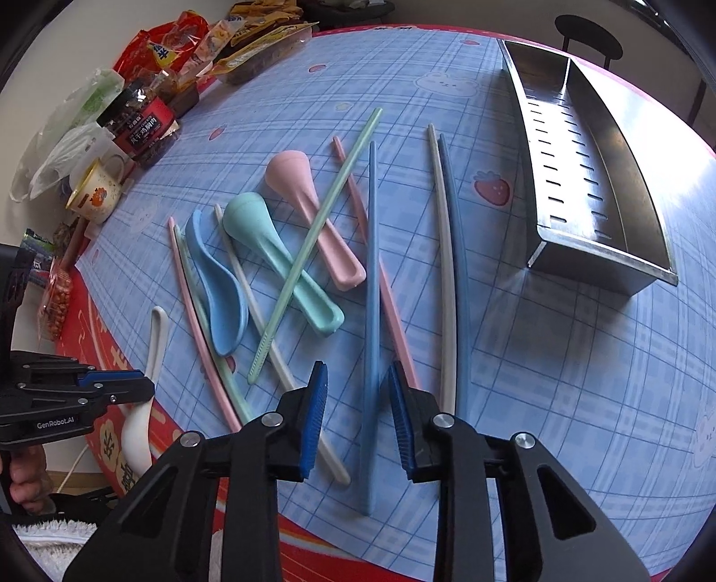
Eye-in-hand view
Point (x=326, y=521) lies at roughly 0.111 metres from the camera.
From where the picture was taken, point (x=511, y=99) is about 0.178 metres away.
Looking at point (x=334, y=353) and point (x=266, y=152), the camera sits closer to point (x=334, y=353).
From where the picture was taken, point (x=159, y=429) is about 0.153 metres away.
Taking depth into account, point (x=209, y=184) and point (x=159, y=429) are 0.227 metres apart.
